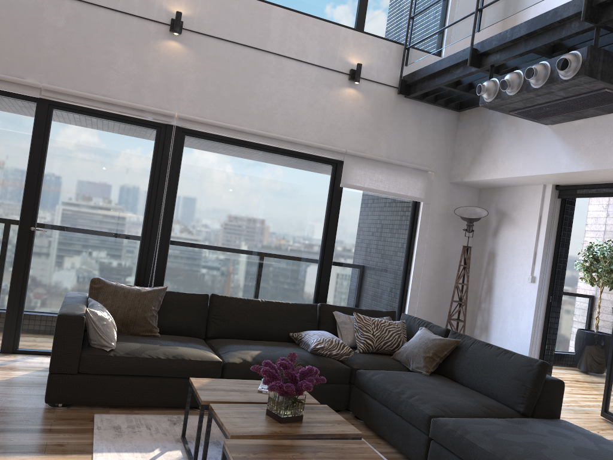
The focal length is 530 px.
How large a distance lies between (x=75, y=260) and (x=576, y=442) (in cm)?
380

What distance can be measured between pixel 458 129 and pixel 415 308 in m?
1.93

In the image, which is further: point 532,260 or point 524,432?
point 532,260

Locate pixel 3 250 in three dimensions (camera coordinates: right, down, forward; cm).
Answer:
(-240, 9, 419)

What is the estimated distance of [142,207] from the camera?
4577mm

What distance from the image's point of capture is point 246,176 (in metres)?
4.89

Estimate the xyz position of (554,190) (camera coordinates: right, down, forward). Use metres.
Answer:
(2.25, -0.43, 4.83)

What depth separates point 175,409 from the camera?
3.49m

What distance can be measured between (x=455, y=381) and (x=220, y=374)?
66.9 inches

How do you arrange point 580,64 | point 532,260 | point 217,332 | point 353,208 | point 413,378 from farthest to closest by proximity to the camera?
point 353,208 > point 532,260 > point 217,332 > point 413,378 > point 580,64

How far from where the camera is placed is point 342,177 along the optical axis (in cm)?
514

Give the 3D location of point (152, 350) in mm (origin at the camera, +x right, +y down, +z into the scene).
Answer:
(-1004, 735, 3470)

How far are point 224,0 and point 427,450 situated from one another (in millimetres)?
3941

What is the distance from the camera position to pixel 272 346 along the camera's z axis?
13.4 feet

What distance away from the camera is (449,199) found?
5.61m

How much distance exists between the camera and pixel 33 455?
258 cm

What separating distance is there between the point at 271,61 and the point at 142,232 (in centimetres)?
192

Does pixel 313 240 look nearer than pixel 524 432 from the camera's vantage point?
No

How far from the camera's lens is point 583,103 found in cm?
374

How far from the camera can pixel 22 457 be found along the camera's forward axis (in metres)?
2.55

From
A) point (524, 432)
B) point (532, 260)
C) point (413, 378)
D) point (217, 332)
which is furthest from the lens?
point (532, 260)

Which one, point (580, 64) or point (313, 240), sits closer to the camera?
point (580, 64)

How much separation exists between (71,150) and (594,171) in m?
4.11
